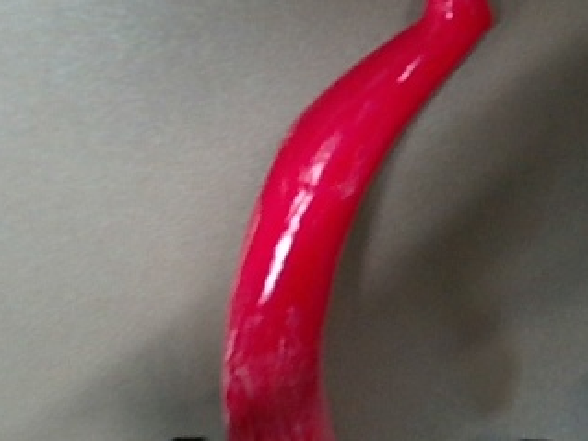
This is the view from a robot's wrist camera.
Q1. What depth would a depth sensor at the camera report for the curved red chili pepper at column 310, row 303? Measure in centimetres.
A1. 12.8 cm

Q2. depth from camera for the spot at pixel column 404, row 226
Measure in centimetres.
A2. 14.0 cm

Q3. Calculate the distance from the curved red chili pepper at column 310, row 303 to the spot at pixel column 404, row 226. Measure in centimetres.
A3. 2.6 cm

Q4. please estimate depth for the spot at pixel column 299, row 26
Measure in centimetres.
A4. 12.8 cm

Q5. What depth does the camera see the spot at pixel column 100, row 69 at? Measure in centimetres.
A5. 13.5 cm

